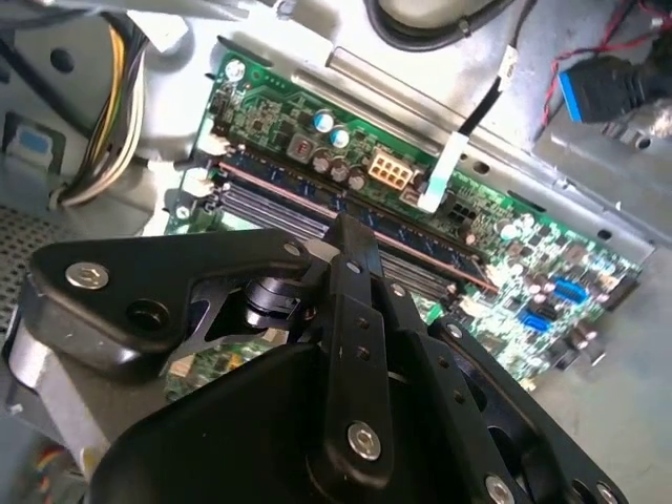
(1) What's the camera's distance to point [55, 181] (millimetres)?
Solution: About 200 millimetres from the camera.
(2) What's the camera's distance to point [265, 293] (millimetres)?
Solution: About 105 millimetres from the camera.
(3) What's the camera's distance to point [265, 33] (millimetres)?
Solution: About 176 millimetres from the camera.
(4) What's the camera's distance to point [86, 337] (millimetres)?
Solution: About 63 millimetres from the camera.
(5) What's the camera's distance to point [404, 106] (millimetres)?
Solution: About 197 millimetres from the camera.
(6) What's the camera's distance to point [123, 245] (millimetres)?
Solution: About 80 millimetres from the camera.
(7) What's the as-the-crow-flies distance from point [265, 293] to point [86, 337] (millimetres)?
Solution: approx 47 millimetres
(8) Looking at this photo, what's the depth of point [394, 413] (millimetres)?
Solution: Depth: 80 millimetres.
